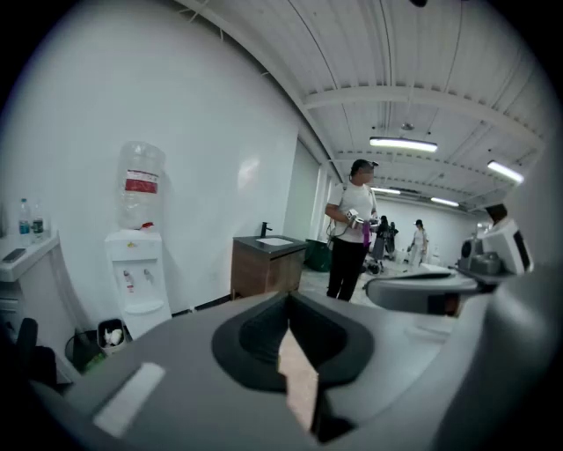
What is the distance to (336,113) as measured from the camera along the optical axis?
150.8cm

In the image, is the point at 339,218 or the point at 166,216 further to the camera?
the point at 339,218

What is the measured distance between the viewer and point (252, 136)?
3.659ft

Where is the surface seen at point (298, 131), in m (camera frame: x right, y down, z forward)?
(0.238, -1.408, 1.733)

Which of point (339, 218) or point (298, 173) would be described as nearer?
point (339, 218)

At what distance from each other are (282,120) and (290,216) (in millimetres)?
1354

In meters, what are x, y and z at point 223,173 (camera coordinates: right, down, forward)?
(-0.481, -0.426, 0.995)

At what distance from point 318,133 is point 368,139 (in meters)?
0.915

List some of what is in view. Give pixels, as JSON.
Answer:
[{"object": "dispenser", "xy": [138, 278]}]

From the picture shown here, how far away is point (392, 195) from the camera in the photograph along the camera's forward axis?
3339 millimetres

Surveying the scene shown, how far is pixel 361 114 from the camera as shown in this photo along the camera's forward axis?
54.01 inches

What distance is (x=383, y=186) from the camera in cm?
330.0

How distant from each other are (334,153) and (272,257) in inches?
108.16

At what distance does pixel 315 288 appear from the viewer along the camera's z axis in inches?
69.15

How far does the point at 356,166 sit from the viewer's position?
112.0cm

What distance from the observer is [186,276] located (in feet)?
2.882

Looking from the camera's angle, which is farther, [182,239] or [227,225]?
[227,225]

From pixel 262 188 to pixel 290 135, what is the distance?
2.881 ft
